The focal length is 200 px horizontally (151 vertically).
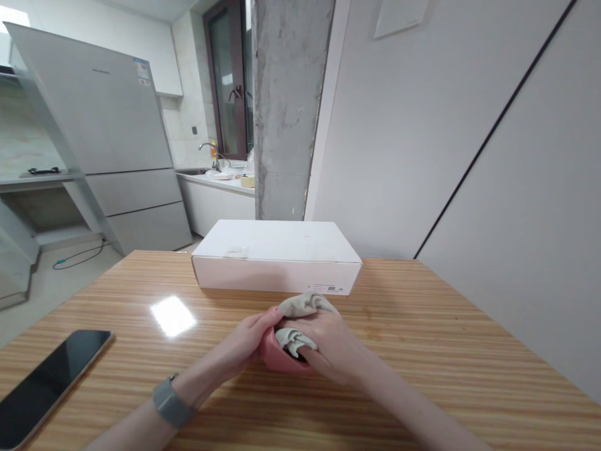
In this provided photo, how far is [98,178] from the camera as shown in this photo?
0.95 m

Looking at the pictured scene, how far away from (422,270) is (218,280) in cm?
54.7

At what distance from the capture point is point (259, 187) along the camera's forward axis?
81.9 centimetres

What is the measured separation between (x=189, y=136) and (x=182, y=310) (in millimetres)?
2547

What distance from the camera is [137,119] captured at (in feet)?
3.14

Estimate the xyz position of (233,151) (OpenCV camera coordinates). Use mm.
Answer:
(-751, -1091, 2053)

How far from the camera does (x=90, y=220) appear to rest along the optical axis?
4.995 feet

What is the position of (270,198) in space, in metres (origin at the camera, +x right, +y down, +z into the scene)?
(-0.131, -0.153, 0.813)

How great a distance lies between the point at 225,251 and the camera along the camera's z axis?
398 millimetres

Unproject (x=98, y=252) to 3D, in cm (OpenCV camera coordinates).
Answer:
(-194.4, 34.7, 154.1)

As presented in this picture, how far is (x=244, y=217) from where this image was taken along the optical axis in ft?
4.32

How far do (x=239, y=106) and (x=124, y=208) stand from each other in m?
1.43

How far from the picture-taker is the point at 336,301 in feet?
1.49

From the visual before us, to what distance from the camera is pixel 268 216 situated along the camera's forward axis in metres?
0.87

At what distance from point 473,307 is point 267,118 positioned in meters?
0.87

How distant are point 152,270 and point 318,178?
0.66m

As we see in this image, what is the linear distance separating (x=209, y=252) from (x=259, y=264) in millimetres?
113

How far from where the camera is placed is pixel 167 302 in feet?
1.27
